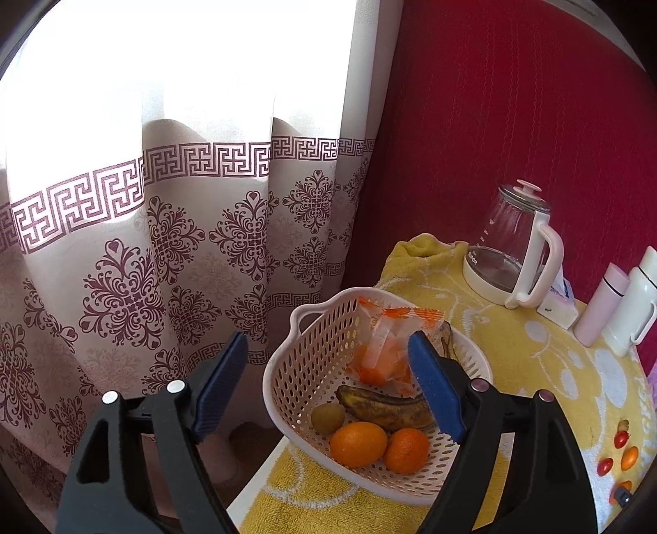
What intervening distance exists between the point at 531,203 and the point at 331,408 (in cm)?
38.9

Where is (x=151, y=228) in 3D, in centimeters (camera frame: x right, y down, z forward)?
(-24.9, -5.8, 29.7)

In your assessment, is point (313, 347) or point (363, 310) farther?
point (363, 310)

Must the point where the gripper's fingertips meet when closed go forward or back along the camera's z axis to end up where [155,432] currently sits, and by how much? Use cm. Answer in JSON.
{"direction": "back", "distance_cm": 8.2}

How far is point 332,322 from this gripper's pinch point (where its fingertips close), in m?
0.091

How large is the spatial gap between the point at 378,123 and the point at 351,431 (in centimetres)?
91.5

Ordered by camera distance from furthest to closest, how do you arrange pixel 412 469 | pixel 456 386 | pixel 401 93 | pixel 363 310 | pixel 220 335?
1. pixel 401 93
2. pixel 220 335
3. pixel 363 310
4. pixel 412 469
5. pixel 456 386

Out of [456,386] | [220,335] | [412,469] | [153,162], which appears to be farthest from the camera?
[220,335]

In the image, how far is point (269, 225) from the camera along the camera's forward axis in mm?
553

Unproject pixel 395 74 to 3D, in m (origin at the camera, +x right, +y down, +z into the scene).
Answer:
(0.267, -0.740, 0.729)

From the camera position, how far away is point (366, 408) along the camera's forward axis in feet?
0.600

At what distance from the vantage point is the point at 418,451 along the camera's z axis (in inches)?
5.69

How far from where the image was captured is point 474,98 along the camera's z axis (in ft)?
2.033

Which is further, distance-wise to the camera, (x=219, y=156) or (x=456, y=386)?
(x=219, y=156)

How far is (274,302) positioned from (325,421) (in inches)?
20.56

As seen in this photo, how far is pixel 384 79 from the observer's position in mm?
706

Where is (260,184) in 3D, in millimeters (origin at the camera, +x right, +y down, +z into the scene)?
(-91, -119, 333)

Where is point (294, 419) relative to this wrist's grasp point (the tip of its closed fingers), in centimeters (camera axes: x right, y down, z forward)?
(-2.5, 8.6, 4.6)

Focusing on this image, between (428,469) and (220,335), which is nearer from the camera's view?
(428,469)

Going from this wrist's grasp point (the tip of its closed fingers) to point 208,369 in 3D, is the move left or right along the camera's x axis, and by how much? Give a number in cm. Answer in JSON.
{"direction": "left", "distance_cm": 4.4}

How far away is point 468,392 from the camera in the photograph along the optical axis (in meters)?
0.067

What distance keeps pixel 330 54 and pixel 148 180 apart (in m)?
0.427

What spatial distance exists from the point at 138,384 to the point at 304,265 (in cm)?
46.8

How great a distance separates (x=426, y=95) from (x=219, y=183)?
31.98 inches

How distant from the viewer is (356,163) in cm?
67.7

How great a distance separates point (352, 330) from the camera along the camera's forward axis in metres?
0.247

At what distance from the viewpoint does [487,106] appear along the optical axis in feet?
1.986
